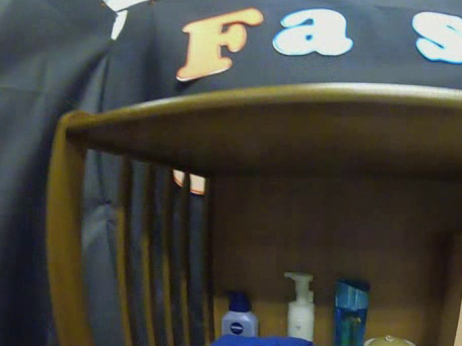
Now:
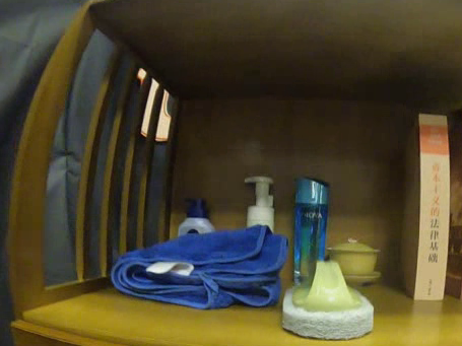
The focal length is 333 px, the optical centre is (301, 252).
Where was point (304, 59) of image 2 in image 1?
[342, 156]
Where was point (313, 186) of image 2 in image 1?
[352, 291]
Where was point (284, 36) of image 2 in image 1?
[317, 142]
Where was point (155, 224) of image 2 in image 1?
[200, 314]
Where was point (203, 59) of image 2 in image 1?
[228, 156]
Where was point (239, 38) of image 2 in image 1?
[263, 144]
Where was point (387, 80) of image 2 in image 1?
[436, 168]
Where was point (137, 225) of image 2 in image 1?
[182, 324]
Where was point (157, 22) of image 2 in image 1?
[162, 136]
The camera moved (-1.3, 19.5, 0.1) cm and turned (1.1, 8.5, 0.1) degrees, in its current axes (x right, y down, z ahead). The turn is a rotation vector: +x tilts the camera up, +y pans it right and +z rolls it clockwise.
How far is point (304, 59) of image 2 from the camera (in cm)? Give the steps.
In image 1: (342, 156)
Lens distortion: too large to triangulate
Depth by eye ≈ 41.8 cm
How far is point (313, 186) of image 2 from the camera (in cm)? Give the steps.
In image 1: (352, 291)
Lens distortion: too large to triangulate
Depth by eye ≈ 51.3 cm
